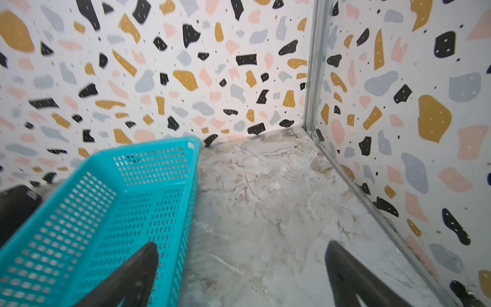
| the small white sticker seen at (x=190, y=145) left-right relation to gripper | left |
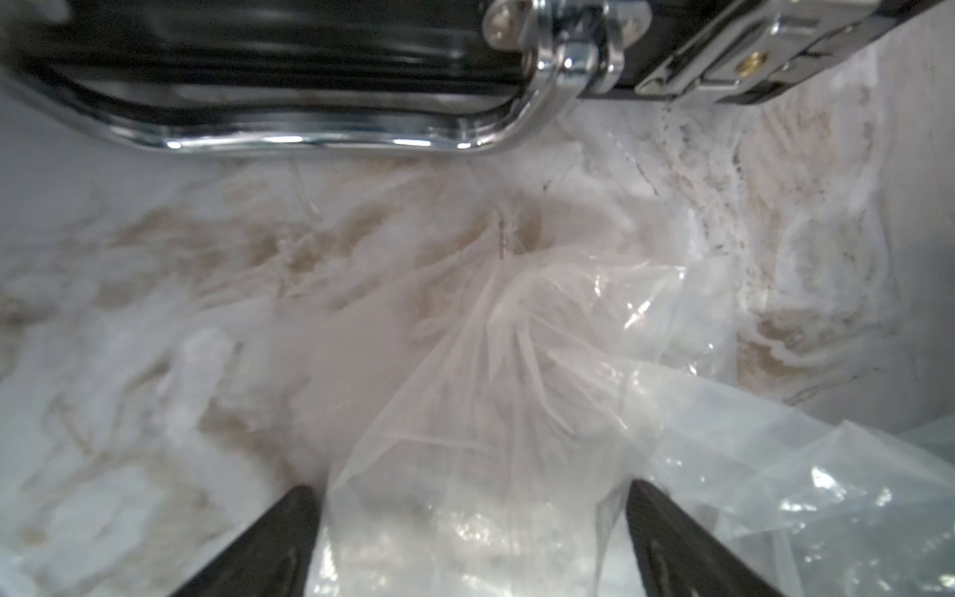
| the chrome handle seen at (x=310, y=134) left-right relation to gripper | left |
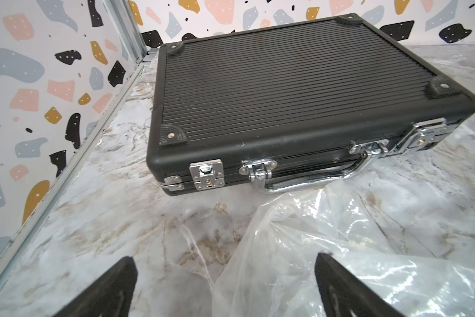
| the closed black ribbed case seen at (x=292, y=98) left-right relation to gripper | right |
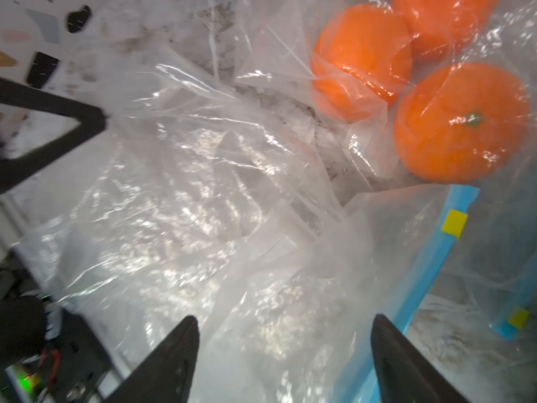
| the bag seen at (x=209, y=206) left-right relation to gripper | left |
